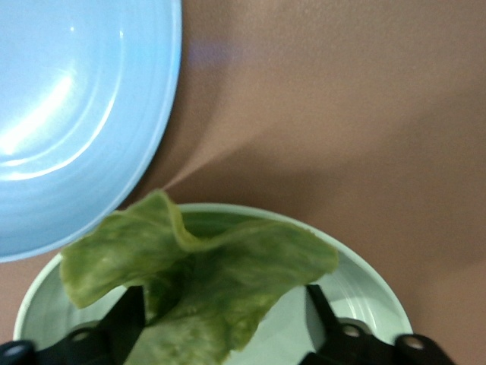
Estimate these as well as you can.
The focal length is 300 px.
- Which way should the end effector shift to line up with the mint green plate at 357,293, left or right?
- right
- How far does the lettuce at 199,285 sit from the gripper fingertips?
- ~0.041 metres
